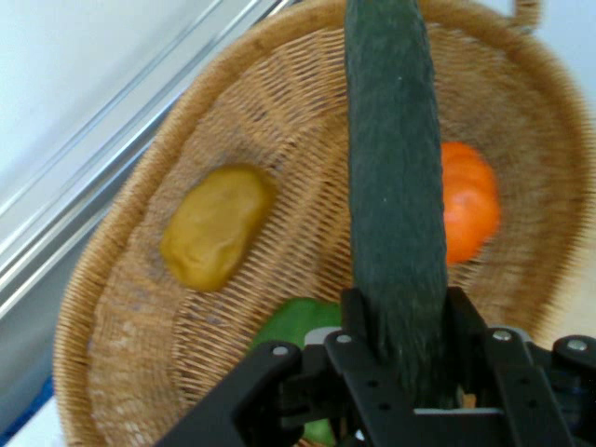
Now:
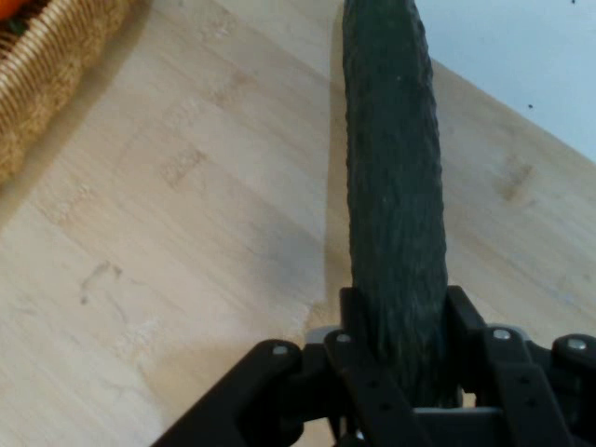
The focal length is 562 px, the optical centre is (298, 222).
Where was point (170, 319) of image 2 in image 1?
out of view
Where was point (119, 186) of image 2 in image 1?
hidden
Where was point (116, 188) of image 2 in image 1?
hidden
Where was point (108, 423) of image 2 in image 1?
out of view
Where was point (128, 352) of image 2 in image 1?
out of view
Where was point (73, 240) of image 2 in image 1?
hidden
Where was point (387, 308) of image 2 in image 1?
moved
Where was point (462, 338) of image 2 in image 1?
on the gripper
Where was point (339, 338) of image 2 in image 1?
on the gripper
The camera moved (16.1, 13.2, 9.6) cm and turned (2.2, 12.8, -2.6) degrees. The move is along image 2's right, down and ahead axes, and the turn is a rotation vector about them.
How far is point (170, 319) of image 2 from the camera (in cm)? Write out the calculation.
Match in image 1: out of view, so can't triangulate
Depth: about 24.1 cm
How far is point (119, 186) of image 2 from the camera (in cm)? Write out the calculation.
Match in image 1: hidden, so can't triangulate
Depth: about 26.2 cm
